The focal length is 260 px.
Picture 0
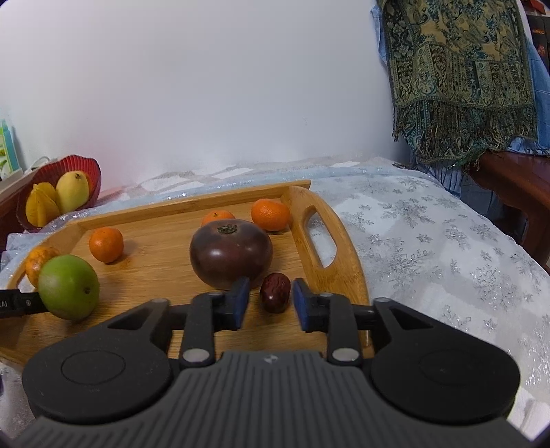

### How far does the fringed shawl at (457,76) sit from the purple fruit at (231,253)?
651 mm

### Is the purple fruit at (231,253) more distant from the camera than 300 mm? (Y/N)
N

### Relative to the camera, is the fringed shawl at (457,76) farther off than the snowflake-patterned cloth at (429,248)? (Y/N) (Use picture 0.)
Y

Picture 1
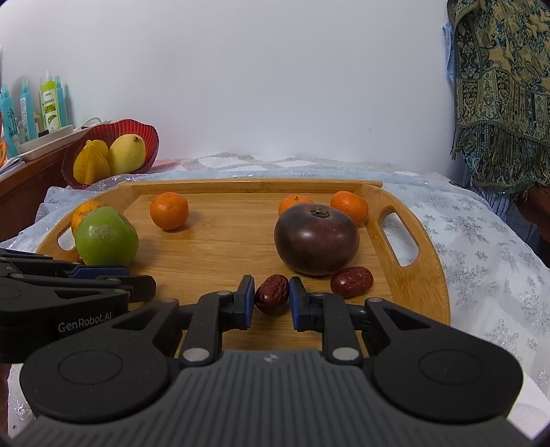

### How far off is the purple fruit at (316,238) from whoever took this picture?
174 mm

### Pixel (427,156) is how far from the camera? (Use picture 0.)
459 mm

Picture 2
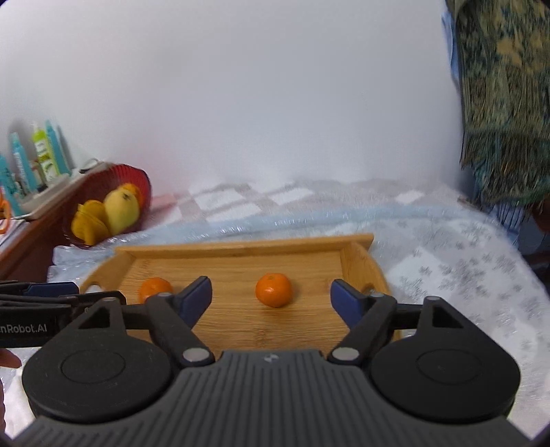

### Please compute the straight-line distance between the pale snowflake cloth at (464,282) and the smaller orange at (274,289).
229 mm

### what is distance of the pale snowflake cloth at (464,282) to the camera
237 mm

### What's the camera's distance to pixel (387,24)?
374 mm

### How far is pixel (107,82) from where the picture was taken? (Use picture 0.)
478 mm

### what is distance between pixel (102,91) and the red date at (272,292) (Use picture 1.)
782 mm

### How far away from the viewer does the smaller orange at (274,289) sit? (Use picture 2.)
238 mm

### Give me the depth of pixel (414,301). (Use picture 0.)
174 mm

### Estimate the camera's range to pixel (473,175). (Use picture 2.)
370 mm

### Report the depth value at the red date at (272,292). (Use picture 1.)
141 mm

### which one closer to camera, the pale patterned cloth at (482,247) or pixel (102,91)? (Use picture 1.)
The pale patterned cloth at (482,247)

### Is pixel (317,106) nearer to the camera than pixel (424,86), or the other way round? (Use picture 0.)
Pixel (424,86)

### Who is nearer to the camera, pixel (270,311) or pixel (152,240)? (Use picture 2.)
Pixel (270,311)

